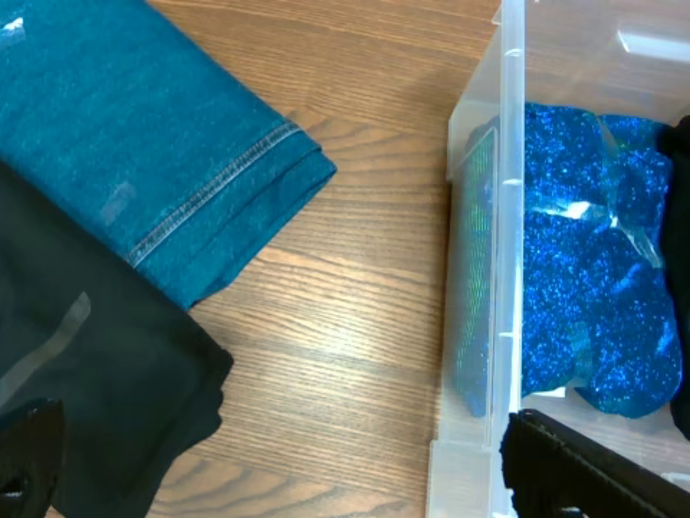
Cropping away the half of the image with the part of the blue cloth seen at <63, 84>, which half would be kept, left or right?
Options: right | left
right
Which side of the image centre is crowded by the blue cloth seen at <63, 84>, left or right?
Options: left | right
left
